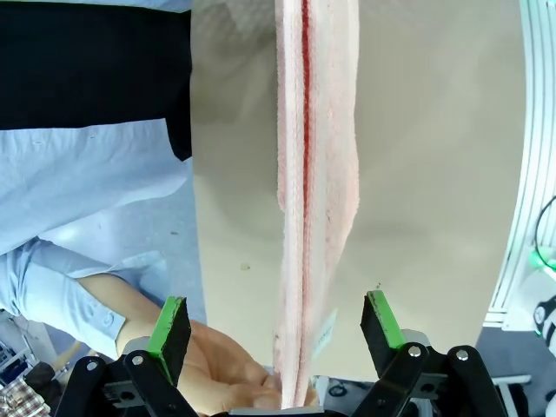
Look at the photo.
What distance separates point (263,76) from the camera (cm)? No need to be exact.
Maybe 49 cm.
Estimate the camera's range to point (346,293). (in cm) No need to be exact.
Roughly 57 cm.
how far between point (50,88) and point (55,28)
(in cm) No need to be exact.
Approximately 8 cm.
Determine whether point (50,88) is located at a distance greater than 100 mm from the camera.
yes
